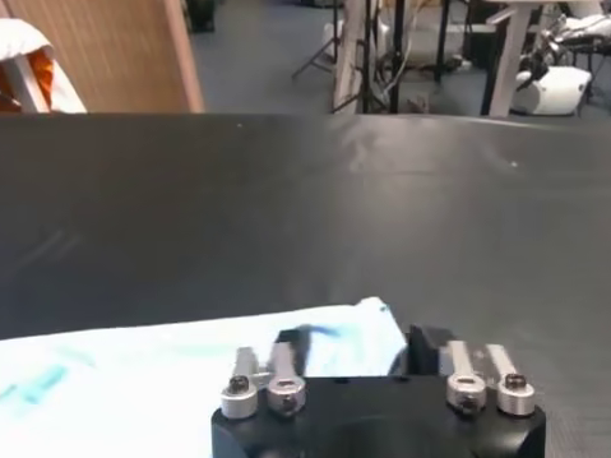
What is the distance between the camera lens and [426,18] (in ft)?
12.928

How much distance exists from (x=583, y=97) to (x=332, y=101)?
1563mm

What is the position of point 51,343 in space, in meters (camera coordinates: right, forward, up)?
(-0.140, 0.244, -0.064)

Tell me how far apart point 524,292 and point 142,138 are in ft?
1.287

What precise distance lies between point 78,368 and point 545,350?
260 mm

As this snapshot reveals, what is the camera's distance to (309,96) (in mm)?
2950

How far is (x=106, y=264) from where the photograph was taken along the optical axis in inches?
11.71

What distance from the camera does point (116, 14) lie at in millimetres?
1677

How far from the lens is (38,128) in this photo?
1.616 feet

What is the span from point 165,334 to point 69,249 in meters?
0.118

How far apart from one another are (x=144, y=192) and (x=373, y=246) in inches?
8.03

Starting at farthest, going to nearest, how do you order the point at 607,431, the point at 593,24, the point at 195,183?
1. the point at 593,24
2. the point at 195,183
3. the point at 607,431

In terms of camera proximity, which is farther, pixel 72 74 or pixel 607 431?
pixel 72 74

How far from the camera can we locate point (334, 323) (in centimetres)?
24.3

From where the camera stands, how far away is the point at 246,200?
0.350 m

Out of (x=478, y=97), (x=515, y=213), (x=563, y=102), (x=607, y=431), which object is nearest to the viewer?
(x=607, y=431)

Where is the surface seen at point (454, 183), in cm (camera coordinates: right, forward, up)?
(13.0, 35.5, 4.0)

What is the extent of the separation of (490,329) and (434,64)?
3490 millimetres

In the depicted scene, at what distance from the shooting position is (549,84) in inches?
91.87

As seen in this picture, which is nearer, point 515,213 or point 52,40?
point 515,213

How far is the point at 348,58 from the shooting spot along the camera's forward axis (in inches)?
91.89

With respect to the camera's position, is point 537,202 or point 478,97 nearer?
point 537,202

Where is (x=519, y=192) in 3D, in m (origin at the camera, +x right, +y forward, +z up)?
(0.181, 0.339, 0.031)
